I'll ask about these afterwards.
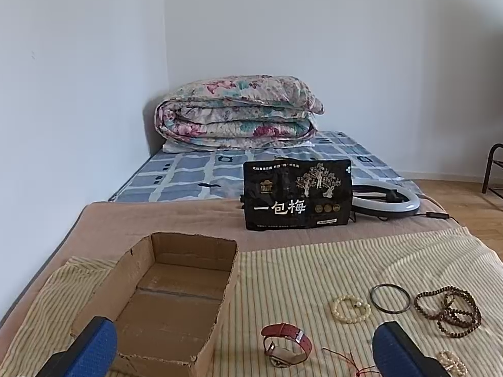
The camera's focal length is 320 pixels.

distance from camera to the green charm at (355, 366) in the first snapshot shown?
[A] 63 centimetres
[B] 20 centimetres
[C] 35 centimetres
C
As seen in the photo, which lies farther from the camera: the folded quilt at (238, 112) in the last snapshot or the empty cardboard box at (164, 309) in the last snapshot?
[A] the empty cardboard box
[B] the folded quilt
B
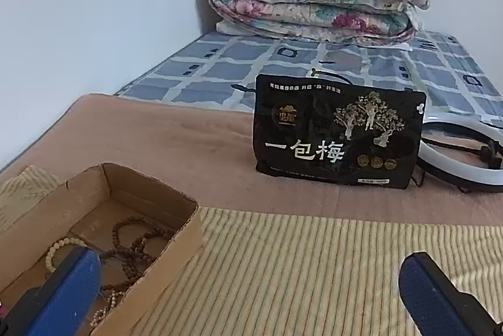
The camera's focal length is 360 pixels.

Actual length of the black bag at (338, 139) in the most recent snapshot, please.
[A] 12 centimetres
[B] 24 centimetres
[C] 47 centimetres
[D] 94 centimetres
B
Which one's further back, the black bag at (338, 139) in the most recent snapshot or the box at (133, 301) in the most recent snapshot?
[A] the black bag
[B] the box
A
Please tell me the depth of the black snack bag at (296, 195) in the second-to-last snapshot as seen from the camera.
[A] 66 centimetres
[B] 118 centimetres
A
